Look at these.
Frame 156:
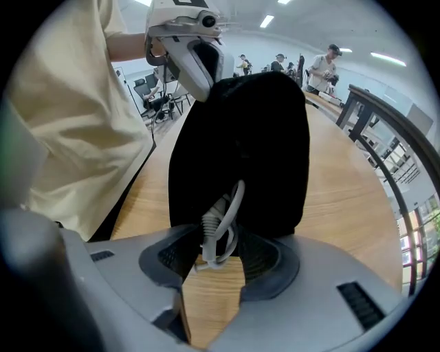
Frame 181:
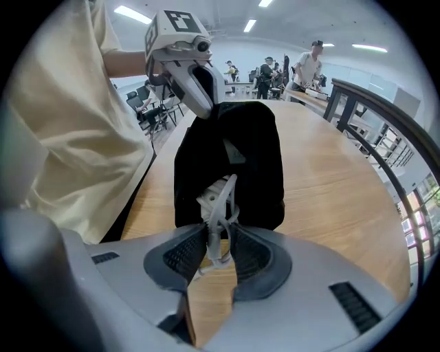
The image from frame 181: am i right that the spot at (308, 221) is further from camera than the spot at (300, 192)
No
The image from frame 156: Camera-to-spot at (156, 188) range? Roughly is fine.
182 millimetres
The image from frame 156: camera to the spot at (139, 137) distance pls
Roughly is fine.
230 millimetres
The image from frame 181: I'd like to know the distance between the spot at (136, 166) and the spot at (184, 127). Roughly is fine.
252 millimetres
